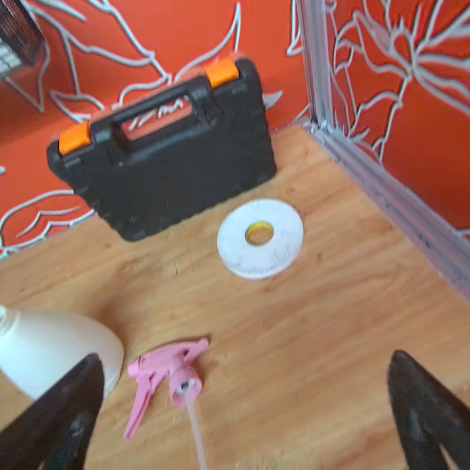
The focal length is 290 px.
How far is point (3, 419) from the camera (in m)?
0.342
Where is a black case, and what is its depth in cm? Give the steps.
Position in the image: (149, 180)
Endpoints: (81, 197), (265, 111)
Apparent span = √((265 - 81)² + (197 - 111)²) = 203 px
True span ≈ 25.7 cm
Distance from the camera = focal length × true span / apparent span = 290 × 25.7 / 203 = 36.7 cm
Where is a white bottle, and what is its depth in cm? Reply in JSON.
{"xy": [38, 343], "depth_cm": 26.2}
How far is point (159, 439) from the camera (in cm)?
28.5
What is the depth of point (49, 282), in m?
0.473
